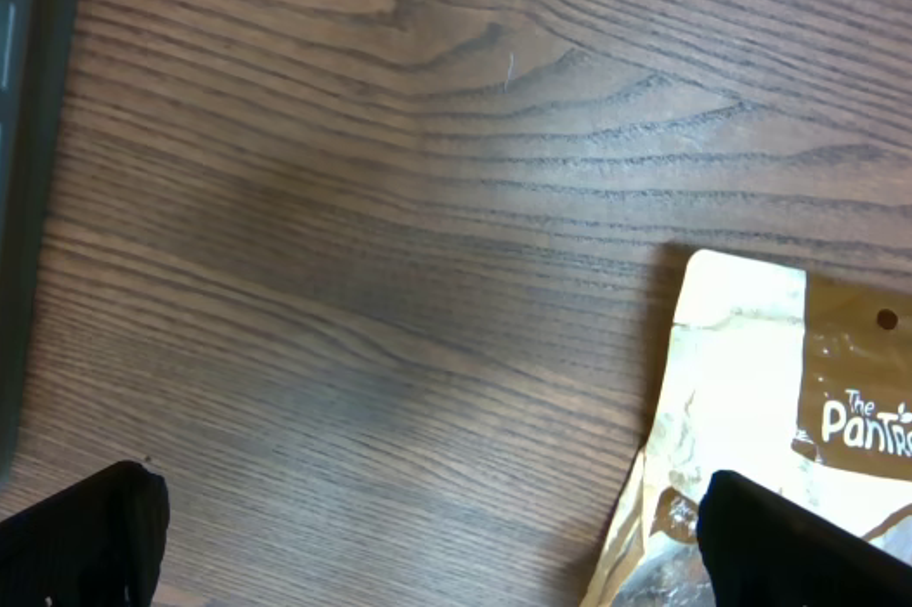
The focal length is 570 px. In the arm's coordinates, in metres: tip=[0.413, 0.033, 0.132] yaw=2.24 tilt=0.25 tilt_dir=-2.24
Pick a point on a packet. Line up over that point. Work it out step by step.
Packet: at (819, 399)
Spot straight below the gripper: (445, 306)
Gap right in the picture ≈ 0.133 m
Gap up in the picture ≈ -0.024 m
Picture right, in the arm's axes = (cos(yaw), sin(yaw)) = (cos(2.24), sin(2.24)) = (-0.620, 0.784)
Picture up, in the arm's axes = (-sin(yaw), cos(yaw)) = (-0.784, -0.620)
Move = gap right × picture right + gap up × picture up = 0.133 × (-0.620, 0.784) + (-0.024) × (-0.784, -0.620) = (-0.064, 0.119) m
Target = tip + move = (0.413, 0.033) + (-0.064, 0.119) = (0.349, 0.152) m
Distance to move = √((-0.064)² + 0.119²) = 0.135 m
Lined up before moving (within 0.02 m)? 0.135 ≥ 0.02, so no
